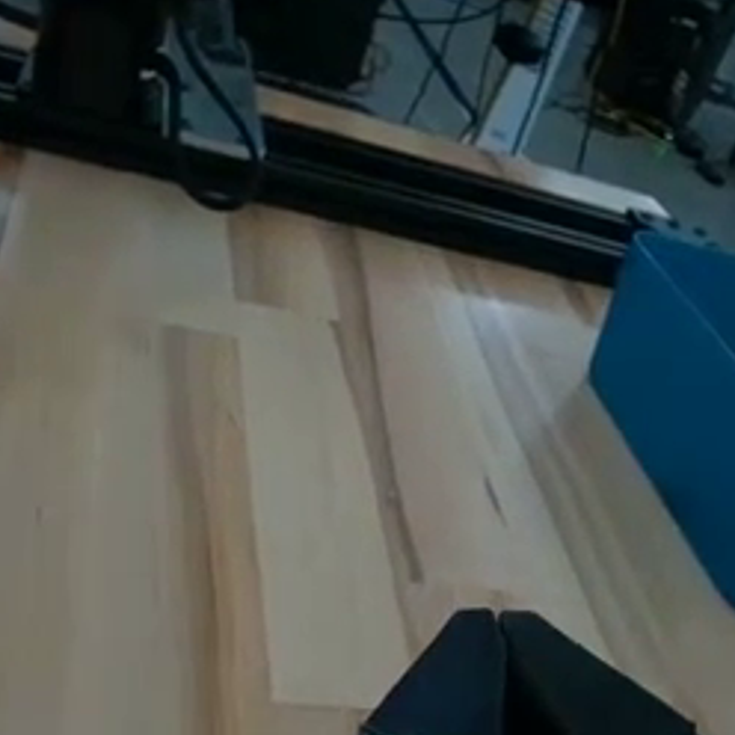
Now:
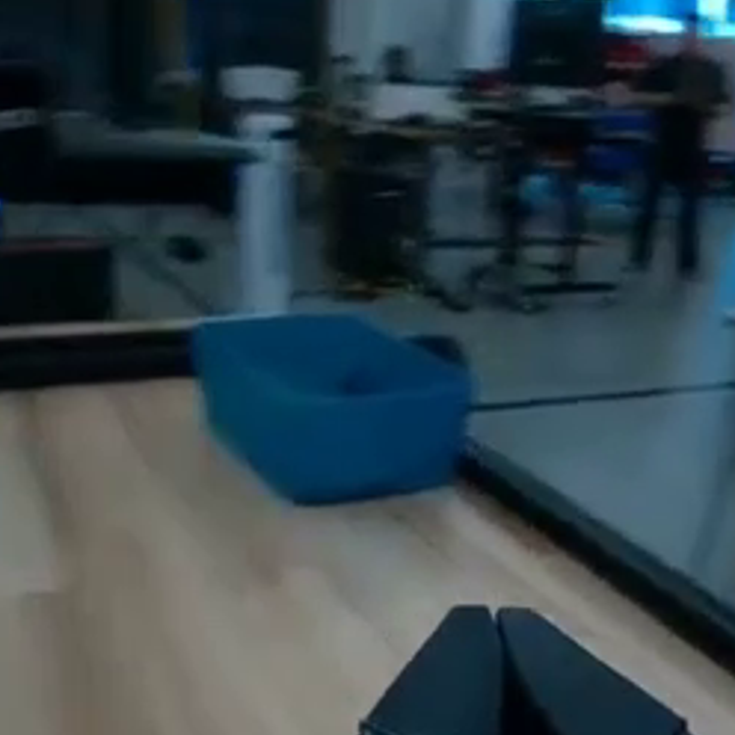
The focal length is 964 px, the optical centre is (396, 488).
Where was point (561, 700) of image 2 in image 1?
on the gripper
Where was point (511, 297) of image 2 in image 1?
out of view
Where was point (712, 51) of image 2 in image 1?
out of view
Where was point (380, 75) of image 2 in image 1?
out of view
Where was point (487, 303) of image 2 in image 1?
out of view
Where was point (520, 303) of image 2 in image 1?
out of view
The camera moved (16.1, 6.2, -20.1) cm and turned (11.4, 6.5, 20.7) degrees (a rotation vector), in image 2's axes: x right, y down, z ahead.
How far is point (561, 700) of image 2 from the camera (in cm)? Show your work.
In image 1: it moves with the camera, so can't triangulate
Depth by eye ≈ 8.0 cm
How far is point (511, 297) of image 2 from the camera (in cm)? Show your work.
In image 1: out of view, so can't triangulate
Depth by eye ≈ 475.7 cm
